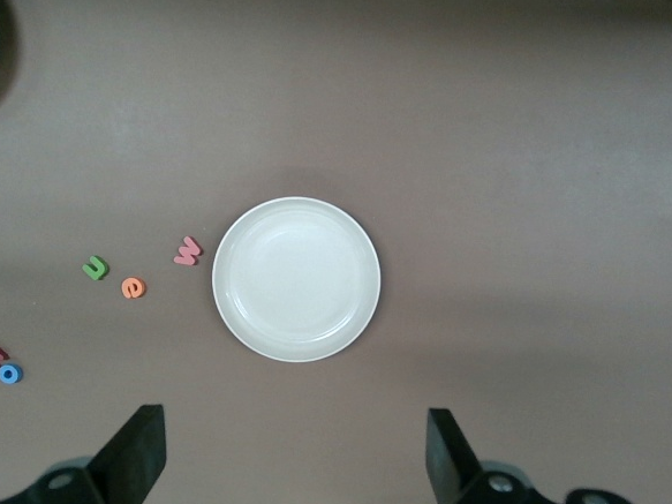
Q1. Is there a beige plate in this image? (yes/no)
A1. Yes

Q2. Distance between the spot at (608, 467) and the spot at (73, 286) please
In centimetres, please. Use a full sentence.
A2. The vector from the spot at (608, 467) to the spot at (73, 286) has a length of 73.3 centimeters.

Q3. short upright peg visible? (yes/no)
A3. No

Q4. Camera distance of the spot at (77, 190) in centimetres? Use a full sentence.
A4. The depth of the spot at (77, 190) is 54.3 centimeters.

